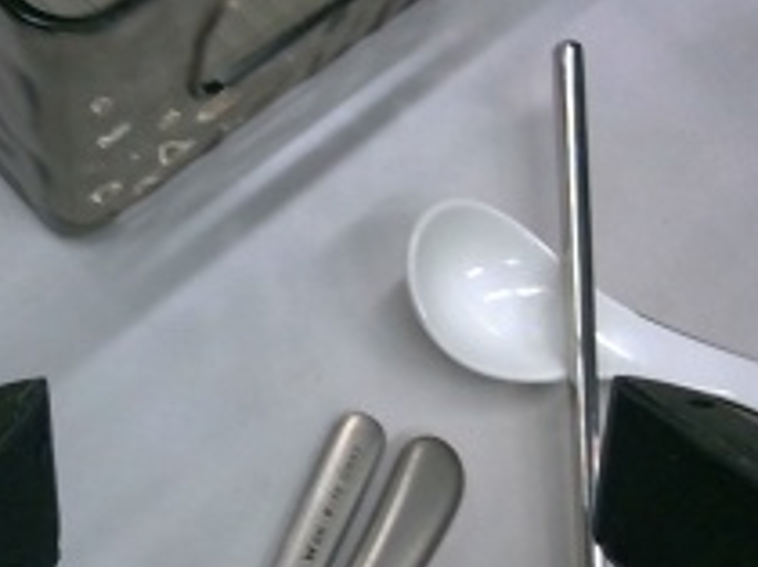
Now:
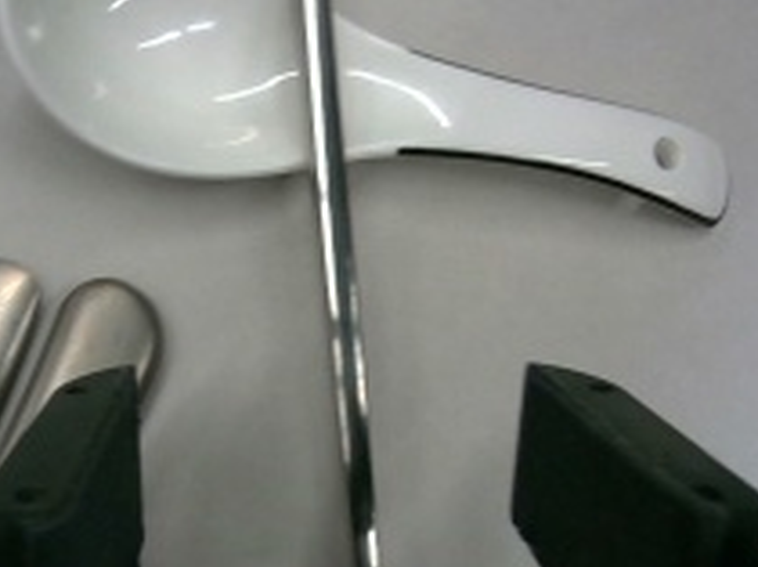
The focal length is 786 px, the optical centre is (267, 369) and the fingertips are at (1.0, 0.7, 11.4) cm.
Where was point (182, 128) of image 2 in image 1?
[491, 346]
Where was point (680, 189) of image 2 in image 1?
out of view
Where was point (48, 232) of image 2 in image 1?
[392, 400]
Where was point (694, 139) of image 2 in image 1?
out of view
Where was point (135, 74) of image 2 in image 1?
[467, 308]
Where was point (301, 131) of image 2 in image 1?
[564, 354]
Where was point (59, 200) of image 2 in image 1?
[399, 378]
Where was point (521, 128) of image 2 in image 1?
[704, 372]
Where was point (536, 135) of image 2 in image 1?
[711, 377]
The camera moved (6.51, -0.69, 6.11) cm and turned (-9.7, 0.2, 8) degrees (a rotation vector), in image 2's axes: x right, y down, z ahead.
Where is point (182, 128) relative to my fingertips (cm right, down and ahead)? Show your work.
In image 1: (491, 346)
Lens distortion: small
Without the rotation = (491, 346) rotated by (9.7, -0.2, -8) degrees = (478, 180)
Disparity in x = 478 - 182 = 296 px
Pixels from centre = 478 - 267 = 211 px
Depth = (focal length * move right - pixels from centre * move ahead) / disparity = (786 * 6.51 - 211 * 6.11) / 296 = (5116.86 - 1289.21) / 296 = 3827.65 / 296 = 12.9 cm
Right of the camera = (x - centre x) * depth / focal length = (182 - 267) * 12.9 / 786 = -1.4 cm
Down from the camera = (y - centre y) * depth / focal length = (128 - 369) * 12.9 / 786 = -4.0 cm
From the fingertips = (right, down, depth) - fingertips = (-1.4, -4.0, 12.9) - (1.0, 0.7, 11.4) = (-2.4, -4.7, 1.5) cm
If I closed now, would that point be between the fingertips? no
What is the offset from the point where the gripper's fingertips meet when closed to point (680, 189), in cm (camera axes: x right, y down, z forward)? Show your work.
In image 1: out of view, so can't triangulate
Depth ≈ 14.2 cm
Right of the camera = (x - centre x) * depth / focal length = (680 - 267) * 14.2 / 786 = 7.5 cm
Down from the camera = (y - centre y) * depth / focal length = (189 - 369) * 14.2 / 786 = -3.3 cm
From the fingertips = (right, down, depth) - fingertips = (7.5, -3.3, 14.2) - (1.0, 0.7, 11.4) = (6.5, -4.0, 2.8) cm
If I closed now, would that point be between the fingertips? no
